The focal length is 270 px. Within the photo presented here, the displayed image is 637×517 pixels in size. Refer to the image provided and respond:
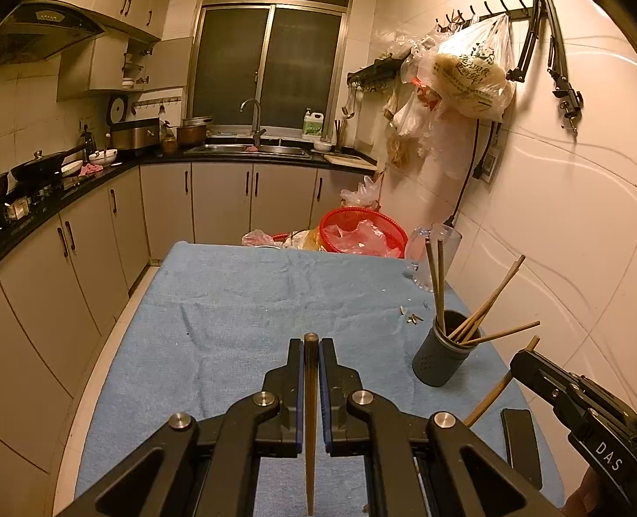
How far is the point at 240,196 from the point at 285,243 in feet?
2.182

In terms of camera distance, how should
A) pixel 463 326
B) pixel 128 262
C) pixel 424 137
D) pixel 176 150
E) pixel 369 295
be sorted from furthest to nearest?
pixel 176 150 > pixel 128 262 > pixel 424 137 > pixel 369 295 > pixel 463 326

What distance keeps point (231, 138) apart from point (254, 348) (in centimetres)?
181.4

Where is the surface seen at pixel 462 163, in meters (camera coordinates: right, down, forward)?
(0.436, -0.293, 0.691)

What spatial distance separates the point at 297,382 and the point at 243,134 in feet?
6.883

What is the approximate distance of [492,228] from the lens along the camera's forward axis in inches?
24.36

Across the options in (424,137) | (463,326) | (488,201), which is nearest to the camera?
(463,326)

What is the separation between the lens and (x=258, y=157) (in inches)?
55.02

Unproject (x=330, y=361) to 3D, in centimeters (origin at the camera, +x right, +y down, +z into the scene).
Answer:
(0.5, 4.0, 9.8)

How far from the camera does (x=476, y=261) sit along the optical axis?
684 millimetres

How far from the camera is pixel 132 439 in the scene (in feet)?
0.664

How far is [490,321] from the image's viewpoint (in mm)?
593

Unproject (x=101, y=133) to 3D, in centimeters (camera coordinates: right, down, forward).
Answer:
(-148.2, -91.5, 124.2)

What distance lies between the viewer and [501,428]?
0.287m

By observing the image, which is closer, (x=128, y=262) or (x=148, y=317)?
(x=148, y=317)

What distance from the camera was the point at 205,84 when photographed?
1.604m

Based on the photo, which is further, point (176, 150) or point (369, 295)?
point (176, 150)

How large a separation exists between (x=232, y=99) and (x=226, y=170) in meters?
0.802

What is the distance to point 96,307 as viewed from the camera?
94.0 cm

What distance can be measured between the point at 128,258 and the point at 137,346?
1292mm

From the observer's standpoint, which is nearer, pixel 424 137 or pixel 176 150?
pixel 424 137

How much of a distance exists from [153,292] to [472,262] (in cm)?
81.2

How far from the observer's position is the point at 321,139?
6.287 ft
